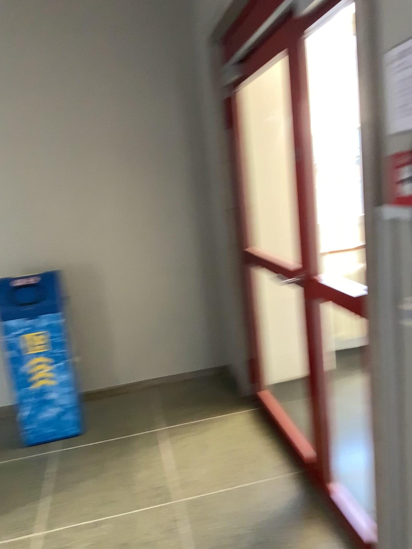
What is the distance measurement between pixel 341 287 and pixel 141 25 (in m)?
2.43

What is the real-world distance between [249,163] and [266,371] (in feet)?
4.77

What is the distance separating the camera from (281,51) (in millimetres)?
2057

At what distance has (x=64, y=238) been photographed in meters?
3.32

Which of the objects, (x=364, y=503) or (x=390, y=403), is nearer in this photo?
(x=390, y=403)

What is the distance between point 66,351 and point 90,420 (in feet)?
1.88

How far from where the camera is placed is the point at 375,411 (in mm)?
1427

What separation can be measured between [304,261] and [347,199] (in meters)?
2.16

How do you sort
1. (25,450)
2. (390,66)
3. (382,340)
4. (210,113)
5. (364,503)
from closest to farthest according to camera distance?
(390,66) → (382,340) → (364,503) → (25,450) → (210,113)

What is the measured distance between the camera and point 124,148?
3295 mm

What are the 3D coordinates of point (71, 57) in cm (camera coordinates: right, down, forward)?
(-92, -146, 311)

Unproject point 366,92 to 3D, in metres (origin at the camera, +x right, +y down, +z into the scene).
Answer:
(0.43, -0.49, 1.24)

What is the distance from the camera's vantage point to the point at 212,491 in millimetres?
2316

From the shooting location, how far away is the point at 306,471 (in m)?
2.36

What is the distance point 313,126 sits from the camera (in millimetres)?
2191

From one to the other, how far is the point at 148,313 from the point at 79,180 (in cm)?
111

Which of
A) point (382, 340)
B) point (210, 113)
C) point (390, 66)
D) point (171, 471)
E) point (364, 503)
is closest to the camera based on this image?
point (390, 66)

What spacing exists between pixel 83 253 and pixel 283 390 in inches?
69.6

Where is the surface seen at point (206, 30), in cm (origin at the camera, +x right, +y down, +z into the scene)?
(-1, -167, 314)

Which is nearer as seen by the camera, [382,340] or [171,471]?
[382,340]

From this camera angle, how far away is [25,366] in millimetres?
2877

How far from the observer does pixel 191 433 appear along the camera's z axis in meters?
2.88
